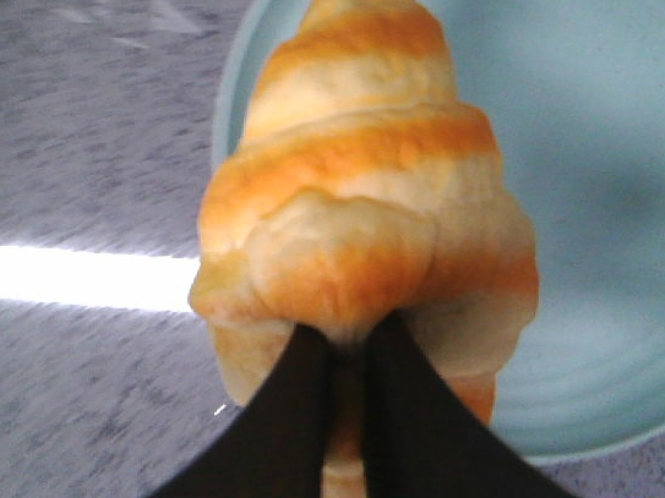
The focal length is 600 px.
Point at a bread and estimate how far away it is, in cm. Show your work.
Pixel: (359, 203)
Edge pixels: (194, 308), (500, 155)
Size in the image = √((500 - 194)² + (308 - 155)²) = 342 px
True size ≈ 6.7 cm
Distance = focal length × true size / size in the image = 600 × 6.7 / 342 = 11.8 cm
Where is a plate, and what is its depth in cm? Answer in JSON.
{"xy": [593, 21], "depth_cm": 21.4}
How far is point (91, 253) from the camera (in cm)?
22.3
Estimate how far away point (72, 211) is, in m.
0.223
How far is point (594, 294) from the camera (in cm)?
22.3
